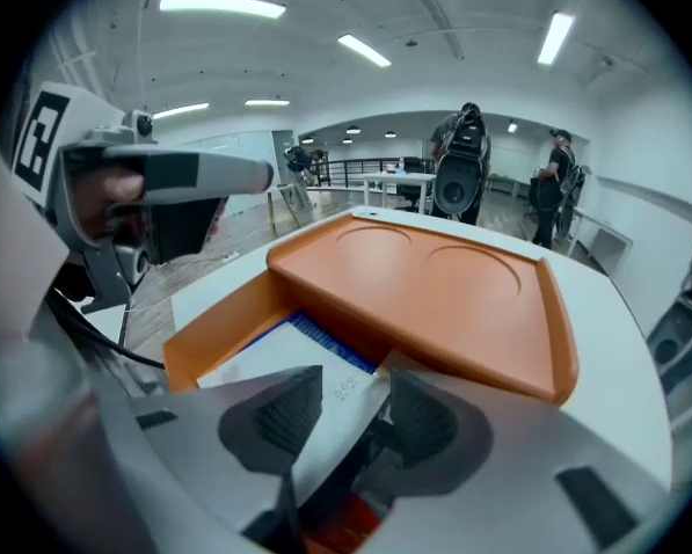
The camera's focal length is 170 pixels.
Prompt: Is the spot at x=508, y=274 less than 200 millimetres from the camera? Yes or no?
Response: yes

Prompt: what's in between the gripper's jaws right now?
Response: there's a flat white packet or sheet between the jaws, though it's hard to tell if they're actually gripping it.

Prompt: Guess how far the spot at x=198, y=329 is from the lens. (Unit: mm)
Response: 124 millimetres

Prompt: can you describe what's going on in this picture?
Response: a gripper is reaching over an orange container with some flat items in it, set on a white table. another hand-held device with a black and white marker is on the left. behind that is a big white room with ceiling lights, more tables and a few people, some of them wearing gear on their backs.

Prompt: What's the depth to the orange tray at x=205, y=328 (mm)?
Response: 129 millimetres

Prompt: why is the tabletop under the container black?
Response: it isn't black, the tabletop is white.

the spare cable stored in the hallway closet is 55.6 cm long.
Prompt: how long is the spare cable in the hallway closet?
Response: it's 55.6 cm long.

